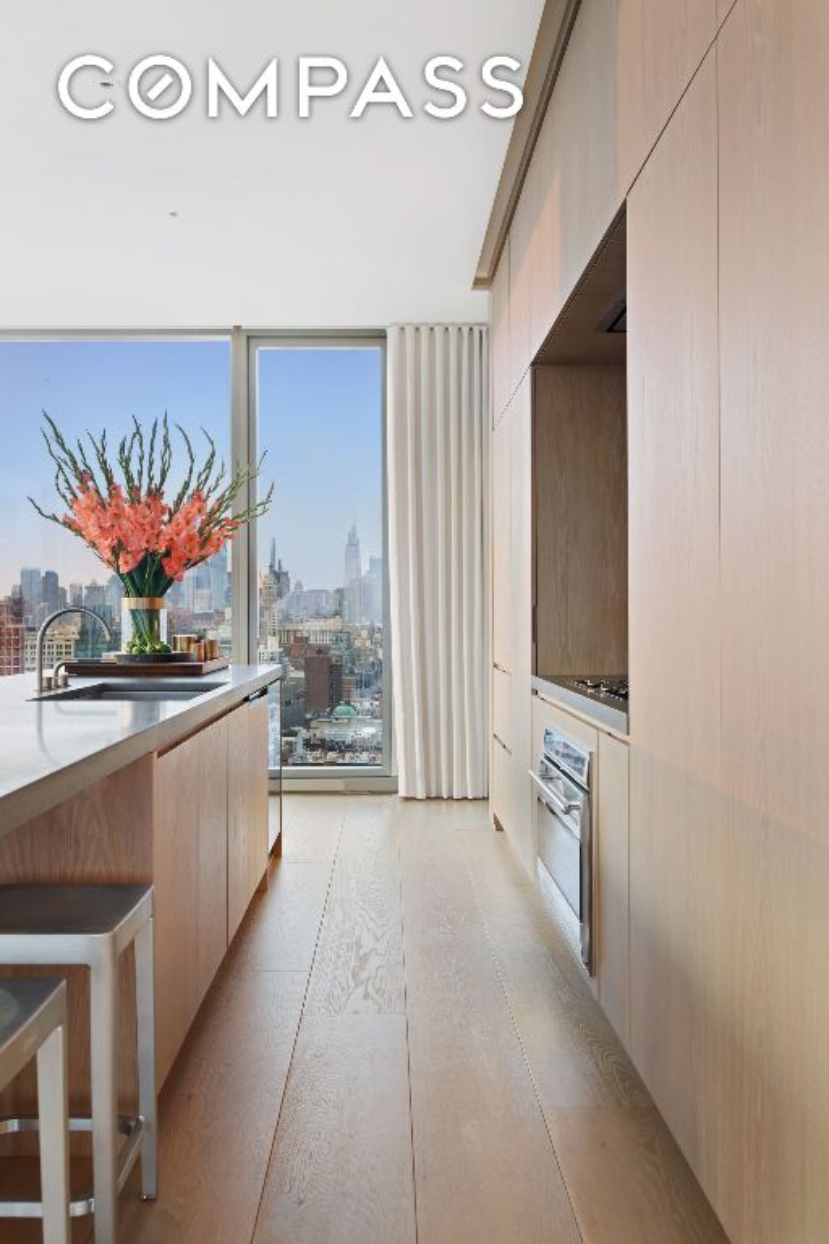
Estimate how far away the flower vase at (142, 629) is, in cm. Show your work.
Opposite edges: (146, 597), (146, 654)
Actual span ~ 19.6 cm
Span in the image = 654 - 597 = 57 px
Focal length ~ 970 px
Distance = focal length * actual span / span in the image = 970 * 19.6 / 57 = 333.5 cm
